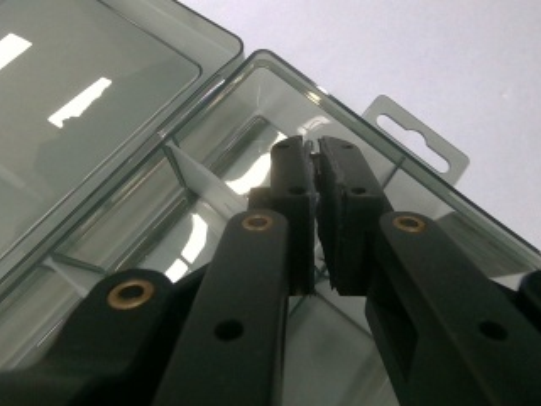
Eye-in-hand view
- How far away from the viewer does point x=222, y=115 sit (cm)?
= 16.5
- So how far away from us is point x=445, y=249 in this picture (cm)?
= 6.9
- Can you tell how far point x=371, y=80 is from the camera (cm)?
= 18.0
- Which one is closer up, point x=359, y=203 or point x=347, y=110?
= point x=359, y=203
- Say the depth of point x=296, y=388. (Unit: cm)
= 13.6
